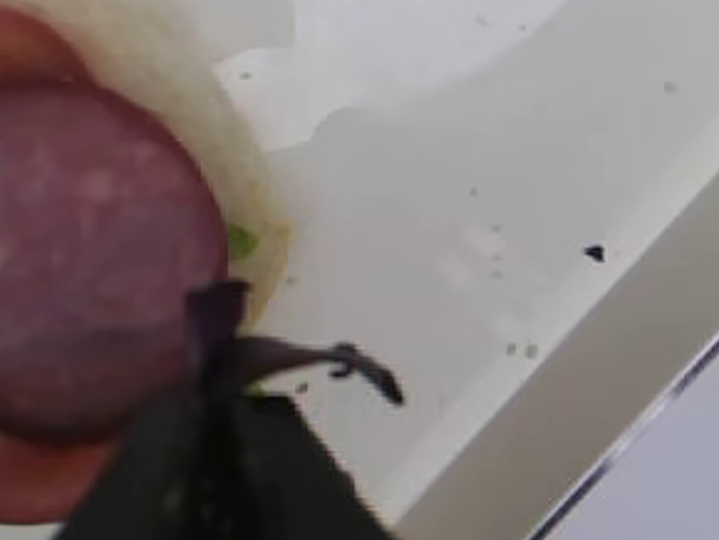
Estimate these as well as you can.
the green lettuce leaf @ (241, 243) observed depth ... 8 inches.
